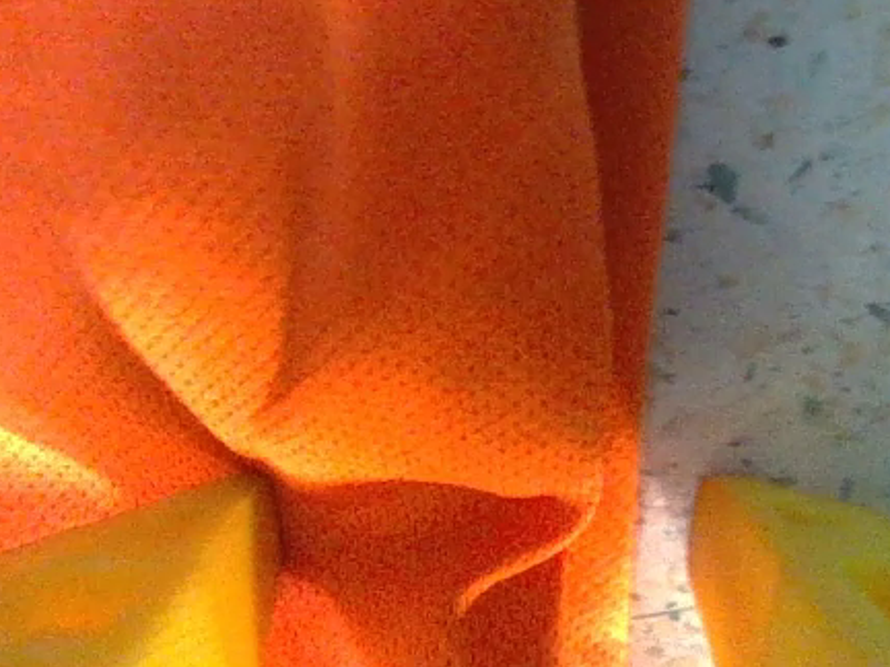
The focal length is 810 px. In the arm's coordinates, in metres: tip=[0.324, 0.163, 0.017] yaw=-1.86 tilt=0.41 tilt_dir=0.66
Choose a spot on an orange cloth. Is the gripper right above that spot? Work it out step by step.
Orange cloth: at (246, 44)
Spot straight below the gripper: (486, 517)
Offset right in the image ≈ -0.024 m
Offset up in the image ≈ 0.053 m
Image right, in the arm's axes = (cos(yaw), sin(yaw)) = (cos(-1.86), sin(-1.86)) = (-0.285, -0.958)
Image up, in the arm's axes = (-sin(yaw), cos(yaw)) = (0.958, -0.285)
Move = offset right × image right + offset up × image up = -0.024 × (-0.285, -0.958) + 0.053 × (0.958, -0.285) = (0.058, 0.008) m
Target = tip + move = (0.324, 0.163) + (0.058, 0.008) = (0.382, 0.171) m
Distance to move = √(0.058² + 0.008²) = 0.059 m
Lined up (within 0.02 m)? 0.059 ≥ 0.02, so no
